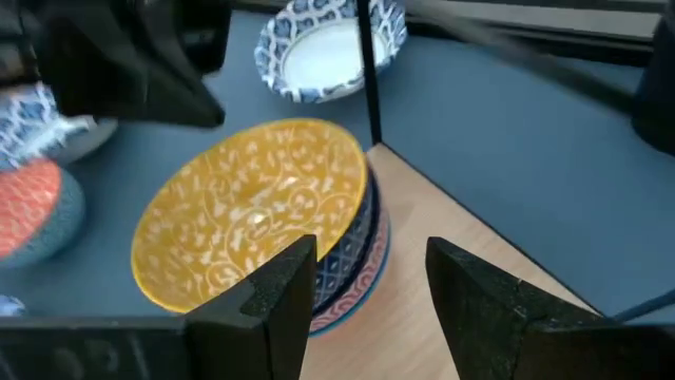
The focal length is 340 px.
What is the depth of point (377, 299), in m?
0.236
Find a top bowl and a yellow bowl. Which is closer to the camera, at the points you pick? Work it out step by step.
Top bowl: at (308, 49), depth ≈ 44.1 cm
Yellow bowl: at (270, 189), depth ≈ 21.7 cm
Compare the depths: 21.7 < 44.1
Closer to the camera: yellow bowl
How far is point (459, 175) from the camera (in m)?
0.316
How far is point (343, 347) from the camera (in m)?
0.227
